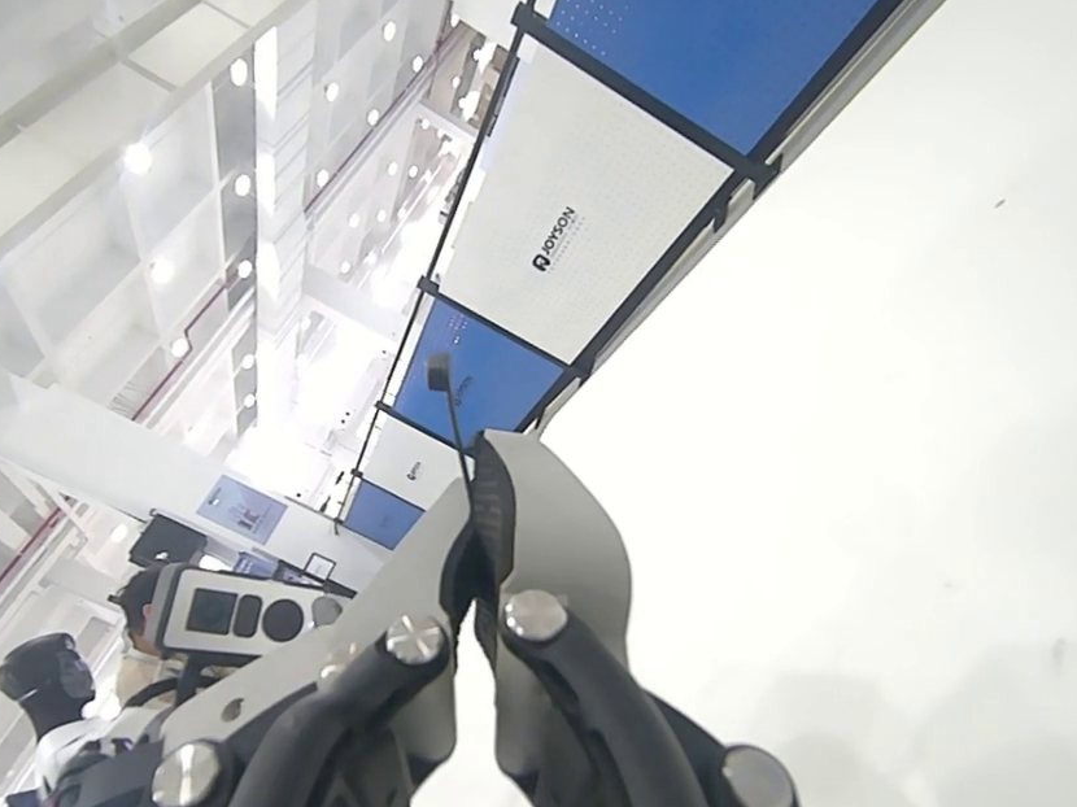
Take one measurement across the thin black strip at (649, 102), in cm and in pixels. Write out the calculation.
Physical size: about 108.7 cm
Edges: (514, 14), (758, 173)
Size in the image = sqrt((758 - 514)^2 + (173 - 14)^2) = 291 px
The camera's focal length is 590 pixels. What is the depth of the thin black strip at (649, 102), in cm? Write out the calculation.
Depth = focal length * physical size / size in the image = 590 * 108.7 / 291 = 220.4 cm
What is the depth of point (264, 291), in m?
7.934
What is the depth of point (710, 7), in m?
1.915
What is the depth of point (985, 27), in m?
0.286
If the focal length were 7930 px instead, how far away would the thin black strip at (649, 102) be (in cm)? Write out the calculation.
Depth = focal length * physical size / size in the image = 7930 * 108.7 / 291 = 2962.2 cm
